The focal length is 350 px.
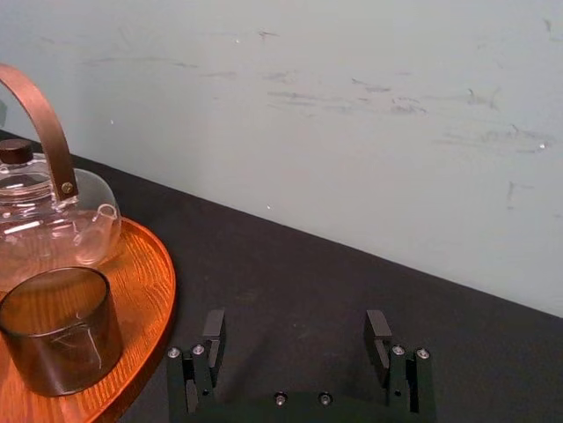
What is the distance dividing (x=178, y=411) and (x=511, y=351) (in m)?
0.283

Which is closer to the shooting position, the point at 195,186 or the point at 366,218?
the point at 366,218

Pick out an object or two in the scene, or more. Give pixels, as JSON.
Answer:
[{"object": "glass", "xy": [57, 330]}]

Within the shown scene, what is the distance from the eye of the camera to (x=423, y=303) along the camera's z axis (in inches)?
13.18

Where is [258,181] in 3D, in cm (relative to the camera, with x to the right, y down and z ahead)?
(-3.3, -4.5, 44.8)

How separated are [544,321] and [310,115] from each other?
307mm

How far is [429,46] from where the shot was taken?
0.301 metres

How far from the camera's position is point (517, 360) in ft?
0.924

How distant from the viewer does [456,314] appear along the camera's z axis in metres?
0.324

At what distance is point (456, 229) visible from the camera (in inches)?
13.77

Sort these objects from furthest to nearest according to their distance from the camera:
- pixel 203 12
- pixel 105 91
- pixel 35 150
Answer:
1. pixel 35 150
2. pixel 105 91
3. pixel 203 12

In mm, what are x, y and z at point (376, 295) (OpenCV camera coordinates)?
(92, 78, 341)

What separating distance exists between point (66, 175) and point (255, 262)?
19.3 centimetres

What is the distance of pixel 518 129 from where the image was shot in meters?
0.293

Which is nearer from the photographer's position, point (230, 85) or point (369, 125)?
point (369, 125)

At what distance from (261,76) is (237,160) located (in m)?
0.112

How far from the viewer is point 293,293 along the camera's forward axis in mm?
336

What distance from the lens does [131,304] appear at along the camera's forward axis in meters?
0.304
